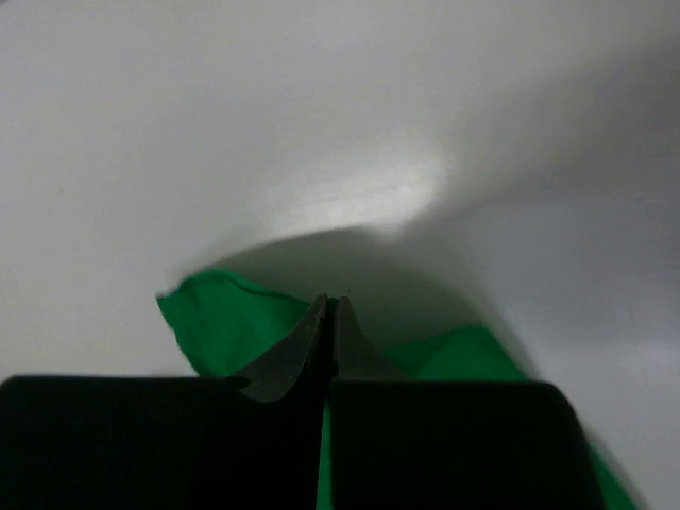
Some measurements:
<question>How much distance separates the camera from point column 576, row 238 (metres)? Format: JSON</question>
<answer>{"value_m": 0.161}</answer>
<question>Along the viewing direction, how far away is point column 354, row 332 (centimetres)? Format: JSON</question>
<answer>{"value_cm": 11.0}</answer>
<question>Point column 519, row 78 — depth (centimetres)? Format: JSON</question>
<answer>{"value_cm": 15.1}</answer>
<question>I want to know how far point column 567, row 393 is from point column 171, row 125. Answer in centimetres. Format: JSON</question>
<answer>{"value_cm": 22.6}</answer>
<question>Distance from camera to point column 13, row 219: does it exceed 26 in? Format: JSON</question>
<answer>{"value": false}</answer>
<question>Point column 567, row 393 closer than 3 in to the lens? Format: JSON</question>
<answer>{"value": false}</answer>
